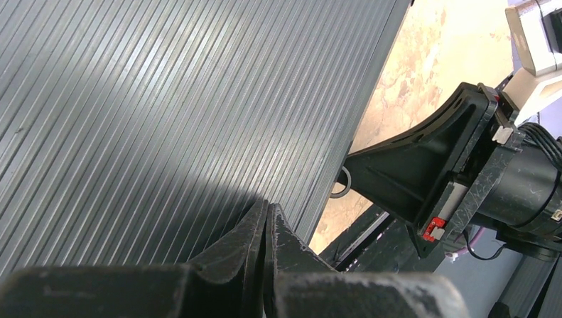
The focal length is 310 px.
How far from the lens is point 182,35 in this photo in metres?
0.123

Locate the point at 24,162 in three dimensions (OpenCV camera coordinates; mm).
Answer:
(-85, 1, 101)

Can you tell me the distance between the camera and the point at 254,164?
0.148m

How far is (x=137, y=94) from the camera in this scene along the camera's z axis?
0.117 meters

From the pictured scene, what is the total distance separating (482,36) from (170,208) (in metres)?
0.490

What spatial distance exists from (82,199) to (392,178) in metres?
0.198

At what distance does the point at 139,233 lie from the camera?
12.3cm

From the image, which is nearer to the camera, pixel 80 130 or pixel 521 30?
pixel 80 130

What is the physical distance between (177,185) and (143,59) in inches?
2.03

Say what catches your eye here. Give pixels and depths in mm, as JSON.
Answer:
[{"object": "ribbed lid", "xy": [155, 113], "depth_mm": 122}]

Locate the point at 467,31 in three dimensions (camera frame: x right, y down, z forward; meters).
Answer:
(0.253, -0.172, 0.408)

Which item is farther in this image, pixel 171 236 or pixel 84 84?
pixel 171 236

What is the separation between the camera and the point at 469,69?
424mm

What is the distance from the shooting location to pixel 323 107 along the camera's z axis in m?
0.167

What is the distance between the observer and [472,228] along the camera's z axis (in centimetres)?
47.8

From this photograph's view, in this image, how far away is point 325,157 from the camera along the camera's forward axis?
172mm

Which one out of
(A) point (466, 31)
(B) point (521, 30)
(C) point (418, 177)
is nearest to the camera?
(B) point (521, 30)

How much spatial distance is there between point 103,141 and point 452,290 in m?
0.118
